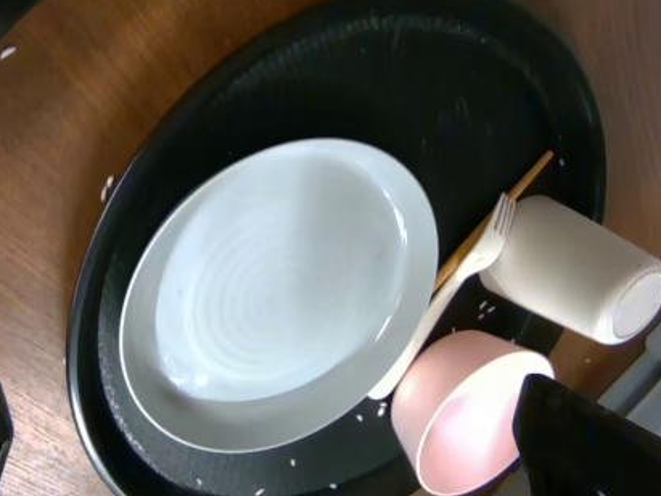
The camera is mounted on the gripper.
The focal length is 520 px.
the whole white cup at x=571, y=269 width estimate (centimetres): 6.4
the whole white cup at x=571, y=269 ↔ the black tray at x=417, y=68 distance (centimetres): 15.4
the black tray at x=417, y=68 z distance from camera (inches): 10.8
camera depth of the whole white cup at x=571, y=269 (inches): 12.2
